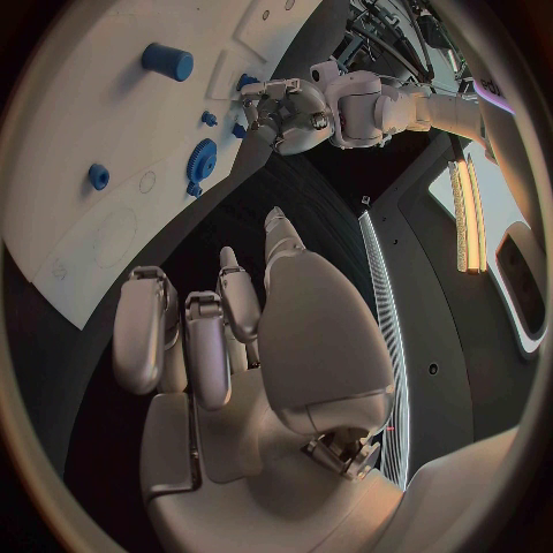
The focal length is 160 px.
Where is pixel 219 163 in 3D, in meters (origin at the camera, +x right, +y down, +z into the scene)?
(-0.108, -0.186, 0.278)

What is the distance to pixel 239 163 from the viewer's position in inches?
15.90

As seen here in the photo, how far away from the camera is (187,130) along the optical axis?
141 mm

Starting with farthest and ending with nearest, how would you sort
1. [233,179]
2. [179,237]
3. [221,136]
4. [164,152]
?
1. [233,179]
2. [179,237]
3. [221,136]
4. [164,152]

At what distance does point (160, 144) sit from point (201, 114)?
2.55 inches

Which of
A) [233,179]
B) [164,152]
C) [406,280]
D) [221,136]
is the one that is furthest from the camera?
[406,280]

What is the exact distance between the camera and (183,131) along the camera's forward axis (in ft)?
0.452

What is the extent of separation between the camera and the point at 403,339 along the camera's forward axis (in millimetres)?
1096

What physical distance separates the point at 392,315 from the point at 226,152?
178.0cm

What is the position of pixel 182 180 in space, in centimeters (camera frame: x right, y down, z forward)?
(-13.7, -11.8, 19.9)

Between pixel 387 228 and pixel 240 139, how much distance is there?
95.89 inches

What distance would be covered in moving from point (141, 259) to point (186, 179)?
13.1cm

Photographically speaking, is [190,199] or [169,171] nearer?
[169,171]

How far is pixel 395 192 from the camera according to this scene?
2.057 metres

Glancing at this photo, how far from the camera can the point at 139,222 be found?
154mm

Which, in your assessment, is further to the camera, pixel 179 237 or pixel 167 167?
pixel 179 237

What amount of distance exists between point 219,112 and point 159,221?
0.159 m

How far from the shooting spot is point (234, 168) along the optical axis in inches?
15.68

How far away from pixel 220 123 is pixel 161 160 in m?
0.114

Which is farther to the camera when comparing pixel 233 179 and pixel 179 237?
pixel 233 179

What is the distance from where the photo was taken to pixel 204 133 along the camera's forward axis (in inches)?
6.90

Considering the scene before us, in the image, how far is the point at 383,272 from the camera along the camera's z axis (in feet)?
5.436

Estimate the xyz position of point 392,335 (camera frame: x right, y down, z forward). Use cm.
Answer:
(112.6, 44.9, 116.4)
